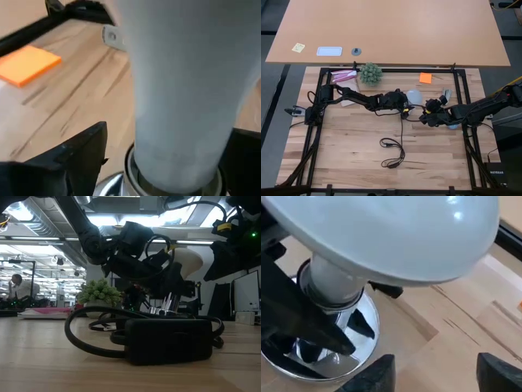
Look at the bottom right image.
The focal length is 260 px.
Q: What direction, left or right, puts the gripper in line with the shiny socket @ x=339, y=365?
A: Left
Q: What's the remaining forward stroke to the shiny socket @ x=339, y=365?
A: About 96 mm
